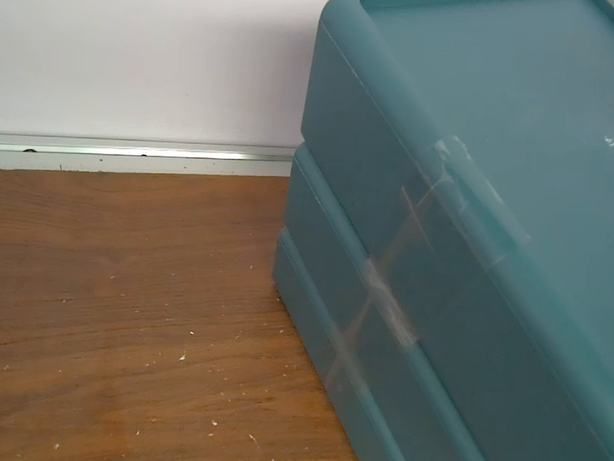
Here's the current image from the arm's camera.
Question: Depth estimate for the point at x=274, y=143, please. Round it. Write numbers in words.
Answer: Forty-five centimetres

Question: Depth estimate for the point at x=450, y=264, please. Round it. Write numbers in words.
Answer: Fifteen centimetres

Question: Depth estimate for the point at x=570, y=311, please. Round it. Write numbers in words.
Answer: Twelve centimetres

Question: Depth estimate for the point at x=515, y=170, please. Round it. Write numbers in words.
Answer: Sixteen centimetres

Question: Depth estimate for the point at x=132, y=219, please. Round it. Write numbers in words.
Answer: Thirty-eight centimetres

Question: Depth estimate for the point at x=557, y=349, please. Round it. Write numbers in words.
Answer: Twelve centimetres

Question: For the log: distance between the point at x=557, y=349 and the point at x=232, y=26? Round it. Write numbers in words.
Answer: Thirty-two centimetres

